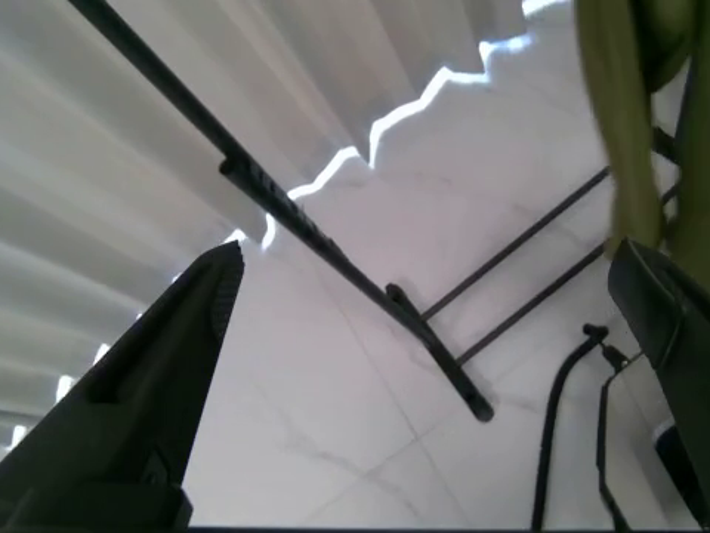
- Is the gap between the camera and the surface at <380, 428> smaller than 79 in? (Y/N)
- Y
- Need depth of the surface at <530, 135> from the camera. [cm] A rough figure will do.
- Looks like 125 cm.
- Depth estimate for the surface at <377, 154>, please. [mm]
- Around 1442 mm.
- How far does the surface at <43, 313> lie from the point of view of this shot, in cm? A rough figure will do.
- The camera is 132 cm from the surface at <43, 313>.
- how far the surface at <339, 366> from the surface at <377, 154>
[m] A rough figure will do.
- 0.64 m
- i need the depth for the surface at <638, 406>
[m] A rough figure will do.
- It's roughly 0.68 m from the lens.
